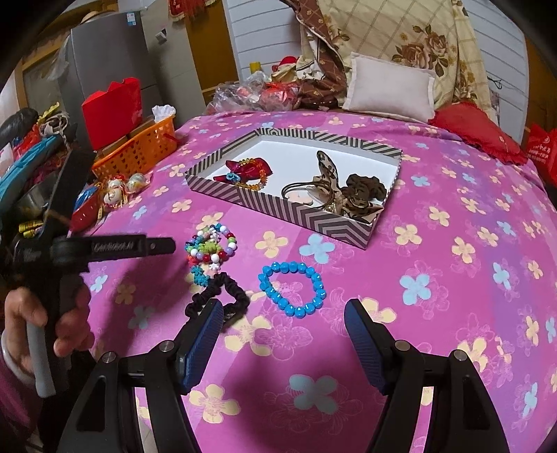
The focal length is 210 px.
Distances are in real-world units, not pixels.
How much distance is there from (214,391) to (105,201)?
1.603ft

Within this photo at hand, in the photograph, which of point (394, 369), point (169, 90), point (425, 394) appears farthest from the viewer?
point (169, 90)

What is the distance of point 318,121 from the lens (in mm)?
558

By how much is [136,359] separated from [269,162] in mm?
384

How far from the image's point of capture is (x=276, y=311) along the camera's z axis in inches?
7.56

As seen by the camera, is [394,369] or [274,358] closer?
[394,369]

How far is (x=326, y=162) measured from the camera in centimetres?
27.0

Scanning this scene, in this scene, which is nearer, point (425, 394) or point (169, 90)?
point (425, 394)

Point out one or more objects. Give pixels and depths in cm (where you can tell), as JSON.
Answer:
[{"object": "blue bead bracelet", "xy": [292, 289]}, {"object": "multicolour bead bracelet", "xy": [211, 244]}, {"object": "black scrunchie", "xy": [223, 300]}, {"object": "amber bracelet", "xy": [249, 171]}, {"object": "orange basket", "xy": [139, 150], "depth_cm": 46.7}, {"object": "red bowl", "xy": [85, 211]}]

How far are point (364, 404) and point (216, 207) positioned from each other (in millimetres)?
313

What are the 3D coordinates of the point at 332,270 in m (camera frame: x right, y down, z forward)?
(0.053, 0.023, 0.214)

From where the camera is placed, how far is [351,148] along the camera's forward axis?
364mm

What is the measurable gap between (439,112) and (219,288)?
1.014 metres

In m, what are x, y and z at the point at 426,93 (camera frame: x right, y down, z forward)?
(0.637, -0.671, 0.589)

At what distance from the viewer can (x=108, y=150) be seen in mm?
386

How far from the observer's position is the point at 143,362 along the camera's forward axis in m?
0.064

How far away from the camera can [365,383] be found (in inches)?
5.33

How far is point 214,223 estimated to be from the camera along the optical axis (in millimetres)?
291
